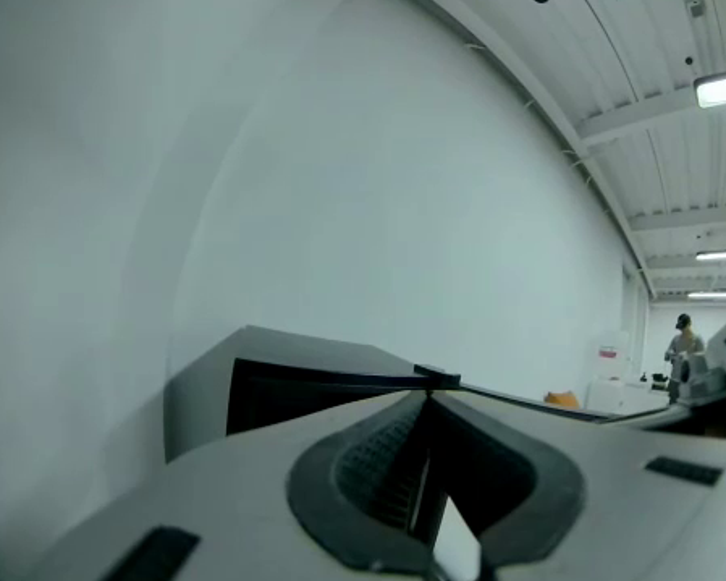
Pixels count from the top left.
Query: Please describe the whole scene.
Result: A gripper with dark, ridged fingers extends over a pale surface in the foreground, with a grey and black angular object behind it. A large, plain, pale wall fills most of the view. At the right, a person wearing dark headwear stands in the background beneath a white ceiling with beams and bright lights, and an orange object is visible near the wall.
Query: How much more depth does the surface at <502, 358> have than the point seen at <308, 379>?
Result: 0.647 meters
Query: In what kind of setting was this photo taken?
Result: It was taken indoors, in a large room with pale walls and a white beamed ceiling.
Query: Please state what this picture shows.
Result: The picture shows a wide-angle view past dark gripper fingers towards a pale wall, with a person visible in the background at the right.
